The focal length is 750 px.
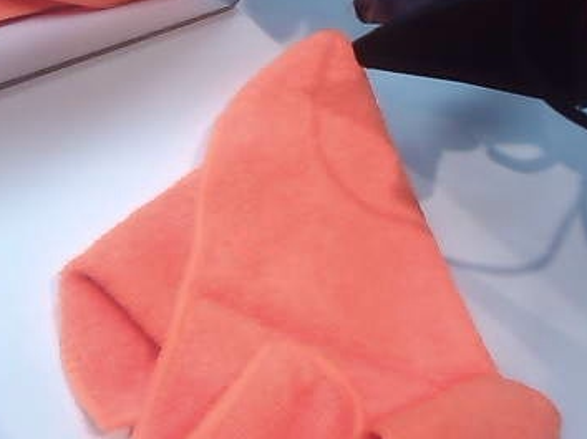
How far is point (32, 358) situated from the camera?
22.9 cm

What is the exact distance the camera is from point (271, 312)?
0.842 ft

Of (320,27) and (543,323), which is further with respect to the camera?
(320,27)

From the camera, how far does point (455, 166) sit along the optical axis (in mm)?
365

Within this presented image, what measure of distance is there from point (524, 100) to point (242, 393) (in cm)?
26.4

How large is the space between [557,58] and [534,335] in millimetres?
125

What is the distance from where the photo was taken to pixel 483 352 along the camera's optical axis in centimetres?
28.5

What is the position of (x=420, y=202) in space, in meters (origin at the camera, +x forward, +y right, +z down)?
(0.342, 0.057, -0.007)

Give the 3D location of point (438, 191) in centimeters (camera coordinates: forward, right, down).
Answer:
(35.1, 6.7, -1.3)

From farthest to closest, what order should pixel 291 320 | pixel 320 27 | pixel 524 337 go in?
pixel 320 27, pixel 524 337, pixel 291 320

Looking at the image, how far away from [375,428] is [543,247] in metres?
0.165

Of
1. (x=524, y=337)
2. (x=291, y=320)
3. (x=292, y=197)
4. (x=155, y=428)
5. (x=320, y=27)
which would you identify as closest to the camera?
(x=155, y=428)

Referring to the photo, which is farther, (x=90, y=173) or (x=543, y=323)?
(x=543, y=323)

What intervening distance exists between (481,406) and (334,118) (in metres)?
0.138

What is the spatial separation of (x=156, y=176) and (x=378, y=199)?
91 mm

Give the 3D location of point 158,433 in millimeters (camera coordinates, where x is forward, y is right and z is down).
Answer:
(222, -41, 64)

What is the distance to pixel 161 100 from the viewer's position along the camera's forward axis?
0.305m

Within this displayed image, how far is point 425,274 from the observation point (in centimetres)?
29.9

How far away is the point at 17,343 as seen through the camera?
0.229m

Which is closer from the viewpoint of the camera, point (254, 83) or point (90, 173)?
point (90, 173)

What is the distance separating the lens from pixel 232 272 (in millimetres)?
257

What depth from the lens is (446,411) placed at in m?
0.230

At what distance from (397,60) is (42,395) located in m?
0.178
